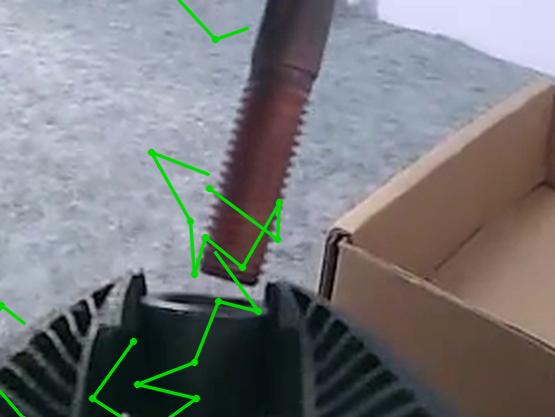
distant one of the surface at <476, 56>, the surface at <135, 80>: the surface at <476, 56>
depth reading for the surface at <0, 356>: 107 mm
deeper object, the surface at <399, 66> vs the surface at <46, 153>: the surface at <399, 66>
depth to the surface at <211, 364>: 119 mm
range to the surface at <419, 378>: 106 mm
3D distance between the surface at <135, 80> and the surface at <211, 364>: 308 mm
